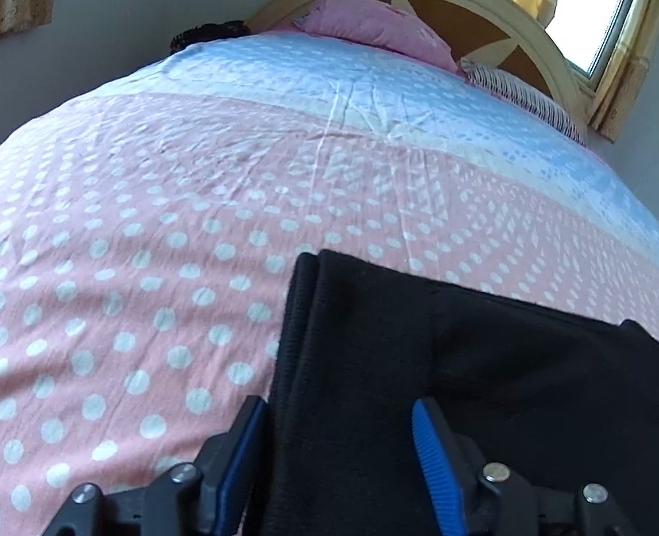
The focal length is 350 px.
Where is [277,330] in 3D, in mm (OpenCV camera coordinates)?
(-21, 25, 138)

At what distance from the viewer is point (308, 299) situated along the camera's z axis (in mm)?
131

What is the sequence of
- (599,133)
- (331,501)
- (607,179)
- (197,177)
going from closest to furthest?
(331,501) < (197,177) < (607,179) < (599,133)

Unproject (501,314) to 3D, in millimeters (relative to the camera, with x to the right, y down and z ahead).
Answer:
(79, 20, 146)

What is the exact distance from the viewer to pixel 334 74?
551mm

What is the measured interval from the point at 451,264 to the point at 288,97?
11.26 inches

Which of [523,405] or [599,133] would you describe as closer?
[523,405]

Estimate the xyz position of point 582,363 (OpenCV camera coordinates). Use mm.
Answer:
(133, 45, 144)

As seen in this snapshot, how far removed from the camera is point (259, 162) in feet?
0.777

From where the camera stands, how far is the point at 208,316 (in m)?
0.134

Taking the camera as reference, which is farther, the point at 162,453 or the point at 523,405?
the point at 523,405

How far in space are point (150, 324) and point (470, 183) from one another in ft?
0.996

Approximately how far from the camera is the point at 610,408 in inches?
5.19

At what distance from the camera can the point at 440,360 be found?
126 millimetres

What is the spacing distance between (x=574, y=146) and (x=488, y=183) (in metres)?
1.139

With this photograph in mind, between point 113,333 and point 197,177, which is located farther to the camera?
point 197,177

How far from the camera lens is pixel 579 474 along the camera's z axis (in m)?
0.105

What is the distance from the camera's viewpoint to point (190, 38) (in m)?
1.174

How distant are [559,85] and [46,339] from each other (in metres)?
2.164

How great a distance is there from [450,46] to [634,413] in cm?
183.3

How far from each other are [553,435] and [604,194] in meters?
0.747

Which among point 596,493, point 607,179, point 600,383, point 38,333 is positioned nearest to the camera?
point 596,493

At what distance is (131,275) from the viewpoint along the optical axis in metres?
0.137
